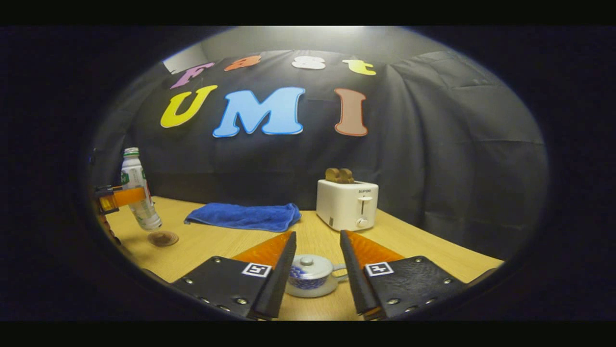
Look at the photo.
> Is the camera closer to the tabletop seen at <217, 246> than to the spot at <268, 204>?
yes
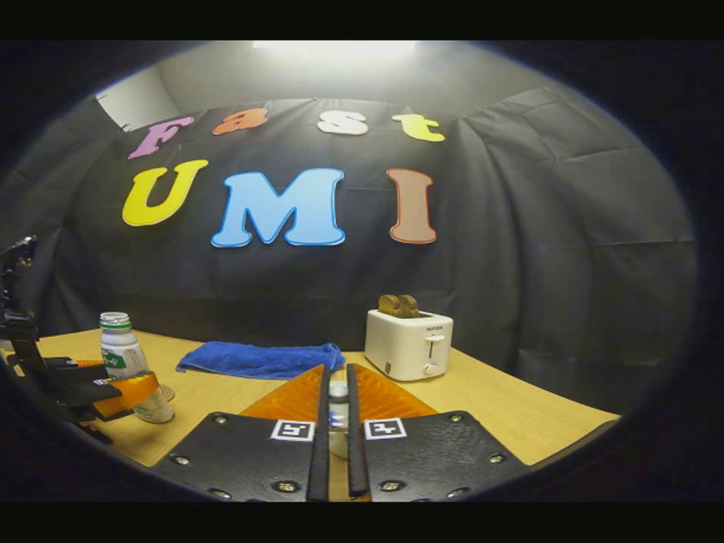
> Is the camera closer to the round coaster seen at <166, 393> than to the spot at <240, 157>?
yes
